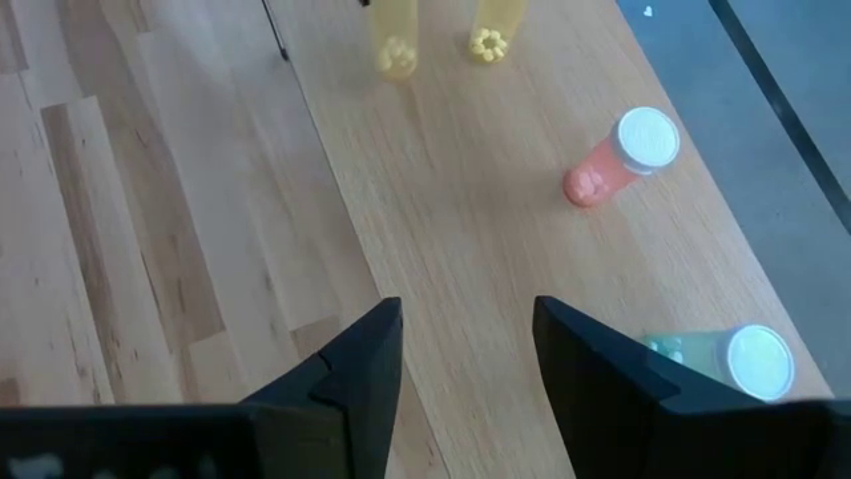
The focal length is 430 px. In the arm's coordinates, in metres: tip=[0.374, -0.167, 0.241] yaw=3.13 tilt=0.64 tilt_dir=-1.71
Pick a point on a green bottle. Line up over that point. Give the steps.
Green bottle: pixel (725, 358)
Going straight down, the gripper lands at: (437, 337)
Gap right in the image ≈ 0.101 m
Gap up in the image ≈ -0.011 m
Image right, in the arm's axes = (cos(yaw), sin(yaw)) = (cos(3.13), sin(3.13)) = (-1.000, 0.012)
Image up, in the arm's axes = (-sin(yaw), cos(yaw)) = (-0.012, -1.000)
Move = gap right × image right + gap up × image up = 0.101 × (-1.000, 0.012) + (-0.011) × (-0.012, -1.000) = (-0.101, 0.012) m
Target = tip + move = (0.374, -0.167) + (-0.101, 0.012) = (0.273, -0.155) m
Distance to move = √((-0.101)² + 0.012²) = 0.102 m
Already lined up (within 0.02 m)? 0.102 ≥ 0.02, so no
